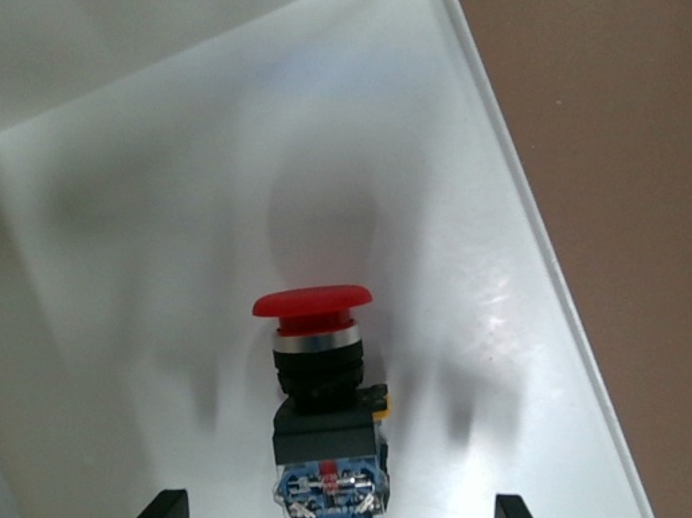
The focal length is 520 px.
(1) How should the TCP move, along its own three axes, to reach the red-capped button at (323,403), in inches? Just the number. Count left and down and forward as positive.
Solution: [+0.3, -1.1, +0.6]
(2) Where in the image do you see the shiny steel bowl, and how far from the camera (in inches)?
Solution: Shiny steel bowl not visible
